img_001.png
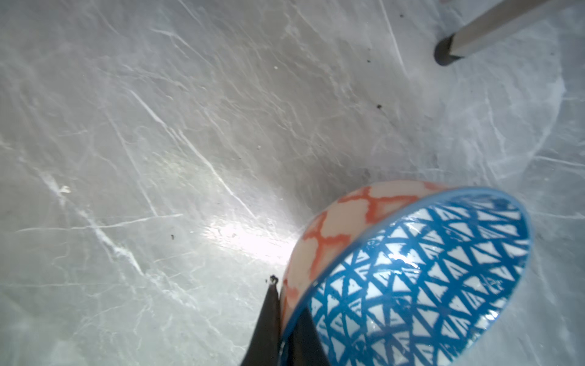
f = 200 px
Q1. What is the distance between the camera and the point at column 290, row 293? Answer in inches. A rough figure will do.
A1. 3

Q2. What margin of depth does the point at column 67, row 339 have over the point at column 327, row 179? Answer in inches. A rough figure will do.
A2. 1

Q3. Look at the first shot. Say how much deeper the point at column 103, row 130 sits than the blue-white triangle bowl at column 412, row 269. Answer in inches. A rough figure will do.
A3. 1

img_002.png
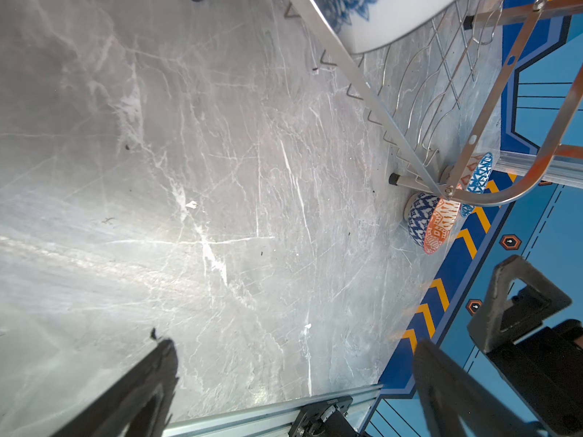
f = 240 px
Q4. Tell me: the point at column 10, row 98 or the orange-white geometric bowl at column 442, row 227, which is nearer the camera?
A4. point at column 10, row 98

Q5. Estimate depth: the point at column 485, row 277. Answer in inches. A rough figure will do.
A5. 27

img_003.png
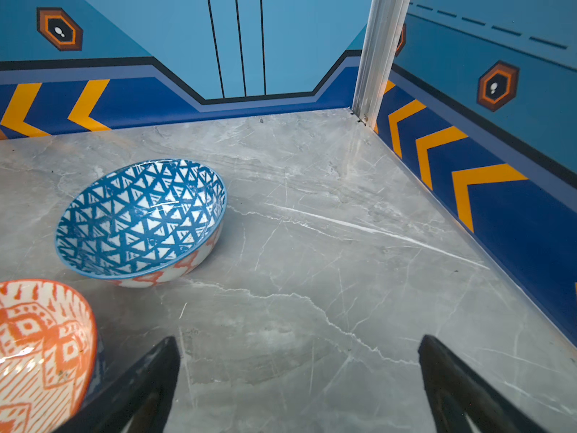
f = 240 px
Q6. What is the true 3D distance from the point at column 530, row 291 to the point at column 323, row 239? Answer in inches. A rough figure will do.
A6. 9

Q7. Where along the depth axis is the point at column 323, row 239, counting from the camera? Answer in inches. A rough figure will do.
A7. 10

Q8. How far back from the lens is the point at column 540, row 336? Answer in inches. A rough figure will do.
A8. 7

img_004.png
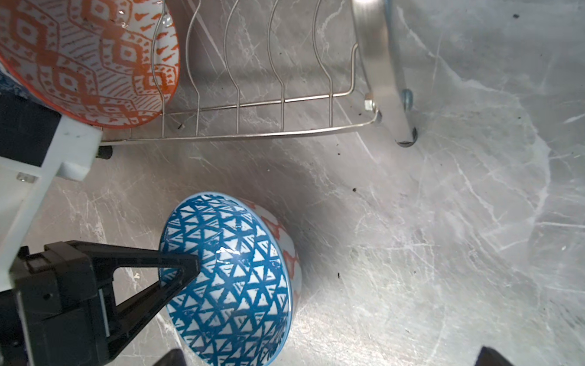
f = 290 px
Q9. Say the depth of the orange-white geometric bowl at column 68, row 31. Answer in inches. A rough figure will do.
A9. 9

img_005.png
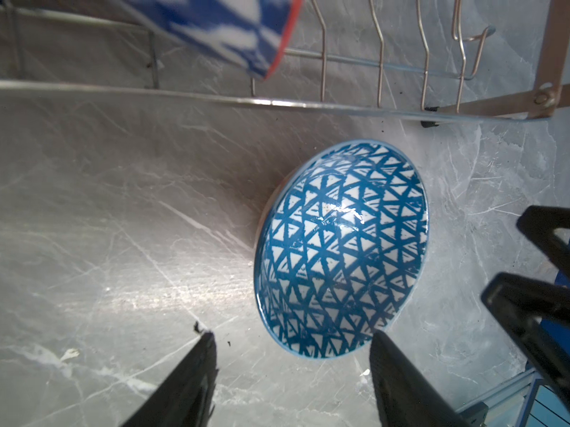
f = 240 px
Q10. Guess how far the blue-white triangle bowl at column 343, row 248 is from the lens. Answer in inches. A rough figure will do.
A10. 7

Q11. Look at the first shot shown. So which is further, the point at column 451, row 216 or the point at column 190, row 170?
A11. point at column 190, row 170

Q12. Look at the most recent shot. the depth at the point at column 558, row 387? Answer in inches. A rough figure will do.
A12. 3

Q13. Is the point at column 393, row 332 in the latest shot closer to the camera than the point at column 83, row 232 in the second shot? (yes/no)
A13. no

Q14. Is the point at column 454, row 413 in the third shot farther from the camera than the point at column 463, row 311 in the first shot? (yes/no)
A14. no

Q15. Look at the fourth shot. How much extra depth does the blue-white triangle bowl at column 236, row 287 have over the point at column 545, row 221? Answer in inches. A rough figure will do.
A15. 3

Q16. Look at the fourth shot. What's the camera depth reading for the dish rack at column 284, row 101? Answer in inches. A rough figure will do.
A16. 10

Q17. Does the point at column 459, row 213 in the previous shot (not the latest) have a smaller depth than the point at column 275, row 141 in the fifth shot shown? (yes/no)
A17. no

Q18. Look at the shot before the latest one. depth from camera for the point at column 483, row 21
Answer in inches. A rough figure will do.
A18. 7

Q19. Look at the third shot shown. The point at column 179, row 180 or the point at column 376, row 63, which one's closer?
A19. point at column 179, row 180

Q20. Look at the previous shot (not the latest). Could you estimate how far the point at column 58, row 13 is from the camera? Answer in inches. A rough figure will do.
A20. 9

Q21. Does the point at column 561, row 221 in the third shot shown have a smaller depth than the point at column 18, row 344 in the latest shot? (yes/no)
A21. no

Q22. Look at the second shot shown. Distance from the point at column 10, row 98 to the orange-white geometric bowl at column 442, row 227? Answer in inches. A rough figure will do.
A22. 21

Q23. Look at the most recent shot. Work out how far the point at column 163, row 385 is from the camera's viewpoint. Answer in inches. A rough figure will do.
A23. 3

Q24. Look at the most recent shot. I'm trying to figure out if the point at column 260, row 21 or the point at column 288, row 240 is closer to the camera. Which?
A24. point at column 260, row 21

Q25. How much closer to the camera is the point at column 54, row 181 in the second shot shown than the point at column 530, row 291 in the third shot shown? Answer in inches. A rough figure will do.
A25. 5

